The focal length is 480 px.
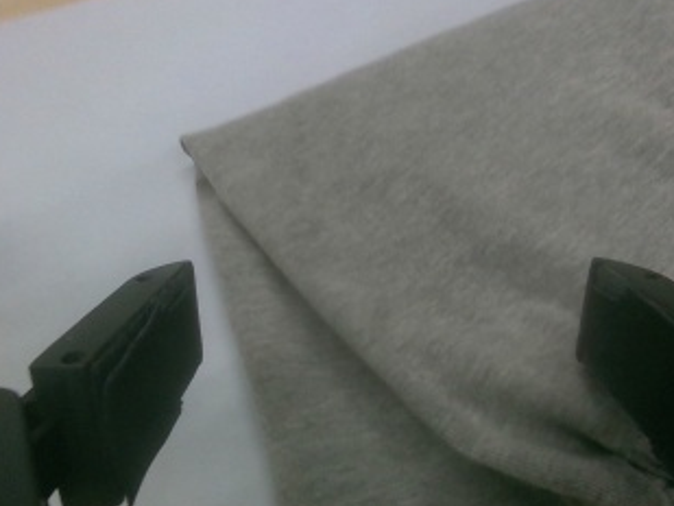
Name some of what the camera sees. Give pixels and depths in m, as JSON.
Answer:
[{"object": "grey cloth", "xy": [491, 243], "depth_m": 0.129}]

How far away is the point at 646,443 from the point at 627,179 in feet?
0.252

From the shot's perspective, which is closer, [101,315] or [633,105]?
[101,315]

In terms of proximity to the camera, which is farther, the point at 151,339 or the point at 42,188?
the point at 42,188

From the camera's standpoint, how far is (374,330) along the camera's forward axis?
12.0 centimetres

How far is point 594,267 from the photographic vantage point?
3.44 inches

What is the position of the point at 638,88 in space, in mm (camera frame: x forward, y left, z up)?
(142, -91, 50)

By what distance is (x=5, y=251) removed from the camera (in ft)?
0.484

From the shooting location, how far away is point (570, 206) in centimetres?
13.0

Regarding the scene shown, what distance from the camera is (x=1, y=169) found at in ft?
0.528

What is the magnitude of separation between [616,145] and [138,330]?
5.29 inches

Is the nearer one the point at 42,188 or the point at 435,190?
the point at 435,190

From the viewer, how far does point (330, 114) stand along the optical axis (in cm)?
15.2

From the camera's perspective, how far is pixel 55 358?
0.064 metres

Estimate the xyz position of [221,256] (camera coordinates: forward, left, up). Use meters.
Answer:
(0.143, 0.035, -0.001)

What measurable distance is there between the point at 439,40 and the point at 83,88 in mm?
131

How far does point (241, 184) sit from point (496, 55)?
0.310ft

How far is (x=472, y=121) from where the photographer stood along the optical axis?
0.146 m
